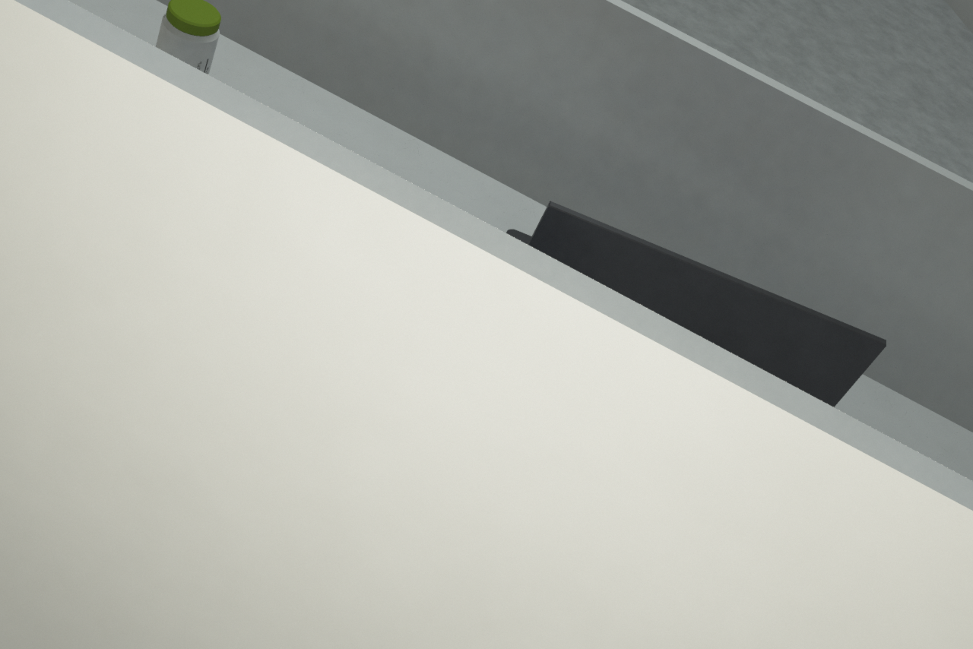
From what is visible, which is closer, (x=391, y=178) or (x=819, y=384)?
(x=391, y=178)

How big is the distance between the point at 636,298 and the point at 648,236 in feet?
1.561

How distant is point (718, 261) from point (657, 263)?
0.503 meters

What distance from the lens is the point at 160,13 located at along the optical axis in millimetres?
1656

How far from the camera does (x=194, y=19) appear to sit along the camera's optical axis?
4.608 feet

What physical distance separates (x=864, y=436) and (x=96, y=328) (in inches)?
14.86

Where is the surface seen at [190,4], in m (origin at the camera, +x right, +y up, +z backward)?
(-0.314, 0.340, -1.424)

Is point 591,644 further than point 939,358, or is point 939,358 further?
point 939,358

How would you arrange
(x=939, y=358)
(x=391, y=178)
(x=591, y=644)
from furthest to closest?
(x=939, y=358) → (x=591, y=644) → (x=391, y=178)

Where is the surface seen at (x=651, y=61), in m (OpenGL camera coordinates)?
(0.200, 0.318, -1.623)

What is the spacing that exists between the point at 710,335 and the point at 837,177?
0.427 m

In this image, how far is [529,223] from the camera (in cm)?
160.8

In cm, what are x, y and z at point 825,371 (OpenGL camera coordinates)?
(32.9, -4.6, -130.4)

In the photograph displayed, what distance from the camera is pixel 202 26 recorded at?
4.605 ft

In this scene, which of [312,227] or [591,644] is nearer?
[312,227]

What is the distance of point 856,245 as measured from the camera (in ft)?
5.452

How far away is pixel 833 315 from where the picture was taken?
1723 millimetres

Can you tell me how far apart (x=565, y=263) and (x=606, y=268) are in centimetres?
4.0

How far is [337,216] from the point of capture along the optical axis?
596 millimetres

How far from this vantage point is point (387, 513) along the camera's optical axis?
2.241 ft

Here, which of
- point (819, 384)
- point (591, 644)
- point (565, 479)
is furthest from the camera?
point (819, 384)

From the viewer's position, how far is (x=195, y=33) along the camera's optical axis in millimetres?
1406

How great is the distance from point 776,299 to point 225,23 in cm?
90.0
